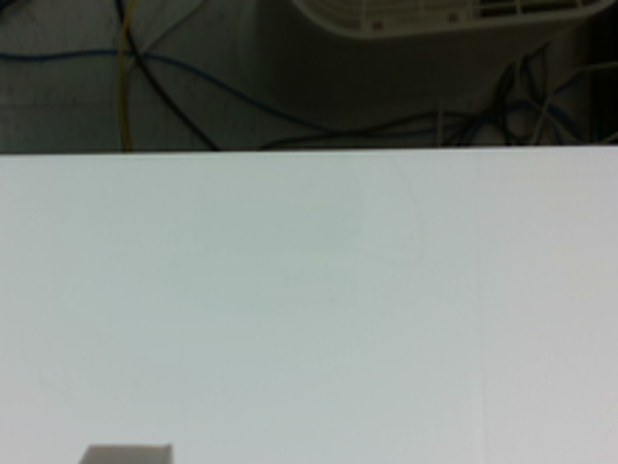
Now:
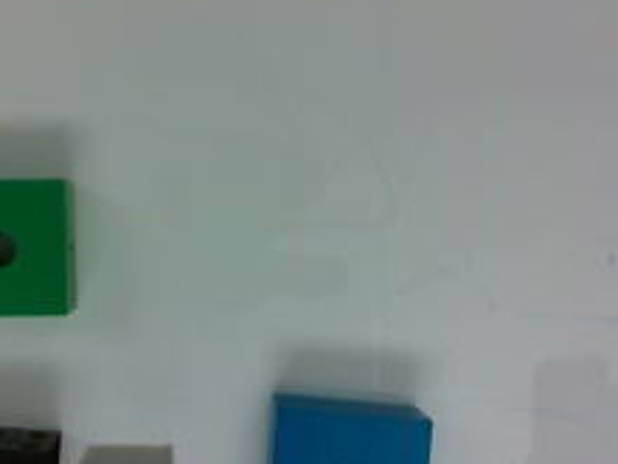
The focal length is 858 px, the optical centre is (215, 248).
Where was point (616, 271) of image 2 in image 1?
out of view
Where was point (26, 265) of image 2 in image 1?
out of view
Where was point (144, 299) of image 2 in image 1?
out of view
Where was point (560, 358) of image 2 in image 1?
out of view
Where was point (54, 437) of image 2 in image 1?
out of view
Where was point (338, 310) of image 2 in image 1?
out of view
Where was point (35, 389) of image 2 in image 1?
out of view
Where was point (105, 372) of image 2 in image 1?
out of view
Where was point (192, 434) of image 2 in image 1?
out of view
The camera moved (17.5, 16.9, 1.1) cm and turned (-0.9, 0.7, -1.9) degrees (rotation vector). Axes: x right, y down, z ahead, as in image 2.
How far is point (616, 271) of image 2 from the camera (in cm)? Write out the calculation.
Match in image 1: out of view, so can't triangulate
Depth by eye ≈ 40.9 cm
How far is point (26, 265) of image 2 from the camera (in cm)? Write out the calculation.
Match in image 1: out of view, so can't triangulate
Depth by eye ≈ 37.7 cm
